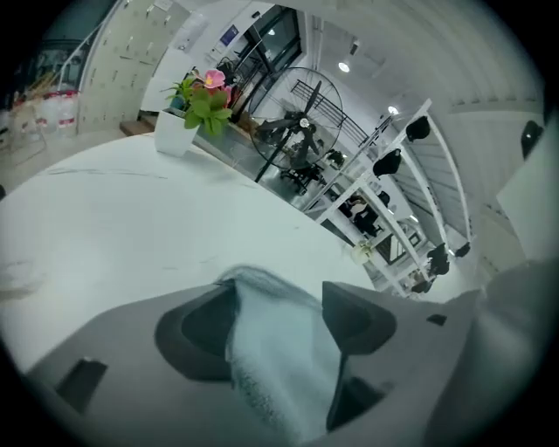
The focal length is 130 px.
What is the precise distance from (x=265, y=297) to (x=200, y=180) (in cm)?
19.4

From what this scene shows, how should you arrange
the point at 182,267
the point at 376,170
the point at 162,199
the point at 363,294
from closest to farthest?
the point at 363,294, the point at 182,267, the point at 162,199, the point at 376,170

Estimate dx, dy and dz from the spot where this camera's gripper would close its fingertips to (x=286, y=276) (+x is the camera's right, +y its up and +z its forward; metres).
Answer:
(0.001, -0.021, 0.057)

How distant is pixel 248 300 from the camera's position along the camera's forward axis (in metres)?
0.113

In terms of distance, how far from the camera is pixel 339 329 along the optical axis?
0.202 ft

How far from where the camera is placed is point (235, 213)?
0.626ft

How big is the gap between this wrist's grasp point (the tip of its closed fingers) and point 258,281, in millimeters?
43

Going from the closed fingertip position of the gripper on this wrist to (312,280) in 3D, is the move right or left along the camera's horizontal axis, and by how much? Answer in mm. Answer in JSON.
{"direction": "right", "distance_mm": 44}

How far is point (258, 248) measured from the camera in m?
0.172

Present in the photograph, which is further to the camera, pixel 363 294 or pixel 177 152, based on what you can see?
pixel 177 152

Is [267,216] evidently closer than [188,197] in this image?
No

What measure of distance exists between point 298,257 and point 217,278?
0.137 meters

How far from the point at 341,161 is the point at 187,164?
2919mm

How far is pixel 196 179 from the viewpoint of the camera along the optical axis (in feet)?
0.599

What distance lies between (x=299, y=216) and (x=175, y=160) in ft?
0.963

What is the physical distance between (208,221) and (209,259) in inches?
2.02

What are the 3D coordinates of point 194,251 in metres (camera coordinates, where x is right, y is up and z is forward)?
(-0.081, -0.030, 0.112)

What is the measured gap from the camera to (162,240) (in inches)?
3.78

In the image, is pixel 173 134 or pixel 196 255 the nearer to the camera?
pixel 196 255

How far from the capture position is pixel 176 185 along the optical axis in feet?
0.487

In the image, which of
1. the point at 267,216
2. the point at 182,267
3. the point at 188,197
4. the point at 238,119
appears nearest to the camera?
the point at 182,267

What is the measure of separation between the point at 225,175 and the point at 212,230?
0.505 ft

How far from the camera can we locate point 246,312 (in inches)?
4.05

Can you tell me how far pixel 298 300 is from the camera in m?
0.148

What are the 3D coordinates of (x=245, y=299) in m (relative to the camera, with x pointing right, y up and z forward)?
(-0.032, -0.075, 0.113)

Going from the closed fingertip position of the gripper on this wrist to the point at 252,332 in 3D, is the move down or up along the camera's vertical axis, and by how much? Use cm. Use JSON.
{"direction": "down", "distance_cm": 4.4}

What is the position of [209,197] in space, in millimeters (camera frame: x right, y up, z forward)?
(-101, 32, 176)
